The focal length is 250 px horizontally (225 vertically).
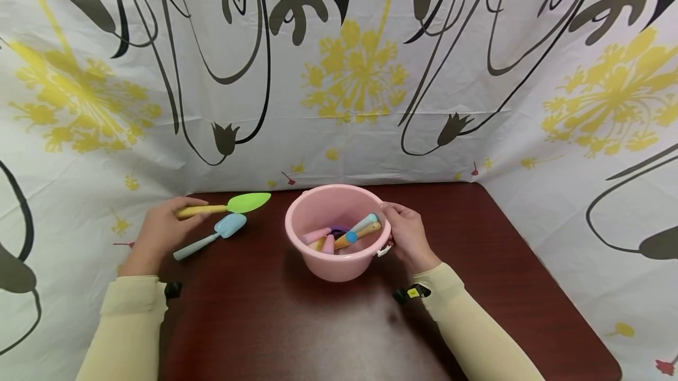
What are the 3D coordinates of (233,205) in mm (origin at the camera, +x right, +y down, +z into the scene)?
(-233, 41, 586)

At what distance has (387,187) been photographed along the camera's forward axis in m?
0.90

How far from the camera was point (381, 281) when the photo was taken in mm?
594

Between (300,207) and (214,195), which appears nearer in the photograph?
(300,207)

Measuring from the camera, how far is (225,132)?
0.63 m

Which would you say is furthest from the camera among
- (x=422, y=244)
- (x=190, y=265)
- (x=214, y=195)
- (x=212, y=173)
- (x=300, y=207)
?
(x=214, y=195)

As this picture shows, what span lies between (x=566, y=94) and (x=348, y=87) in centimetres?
45.8

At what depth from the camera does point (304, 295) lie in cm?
56.9

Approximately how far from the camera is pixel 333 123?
25.13 inches

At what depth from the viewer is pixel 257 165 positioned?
2.393ft

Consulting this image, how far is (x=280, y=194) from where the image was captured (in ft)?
2.66

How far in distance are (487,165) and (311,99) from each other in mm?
573

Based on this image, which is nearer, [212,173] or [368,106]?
[368,106]

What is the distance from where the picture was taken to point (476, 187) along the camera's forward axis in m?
0.85

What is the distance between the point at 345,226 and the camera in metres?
0.63

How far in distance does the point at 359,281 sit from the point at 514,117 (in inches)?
24.04

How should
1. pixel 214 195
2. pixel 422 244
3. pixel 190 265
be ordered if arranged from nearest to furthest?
pixel 422 244 < pixel 190 265 < pixel 214 195

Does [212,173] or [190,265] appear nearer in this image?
[190,265]

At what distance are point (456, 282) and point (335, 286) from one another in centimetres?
26.3

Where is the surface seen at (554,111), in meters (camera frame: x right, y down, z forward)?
(0.483, -0.191, 0.552)

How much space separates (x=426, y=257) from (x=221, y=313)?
1.509ft

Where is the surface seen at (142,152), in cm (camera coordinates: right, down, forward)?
(-46.8, -10.1, 62.1)

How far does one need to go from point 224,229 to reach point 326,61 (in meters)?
0.54
